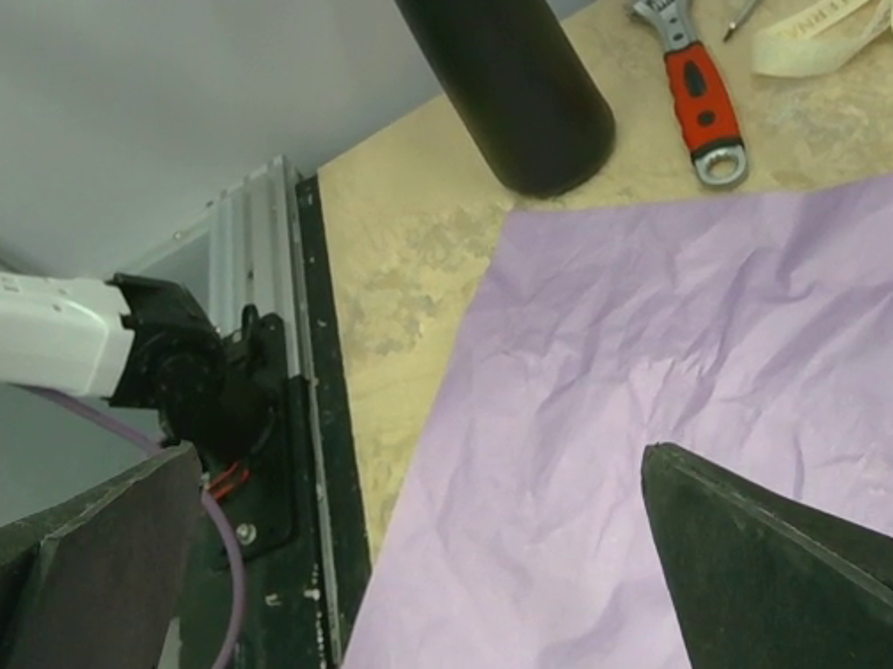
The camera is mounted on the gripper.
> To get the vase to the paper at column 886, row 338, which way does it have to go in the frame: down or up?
down
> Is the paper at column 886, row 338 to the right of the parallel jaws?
Yes
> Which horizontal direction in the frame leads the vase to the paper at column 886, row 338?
right
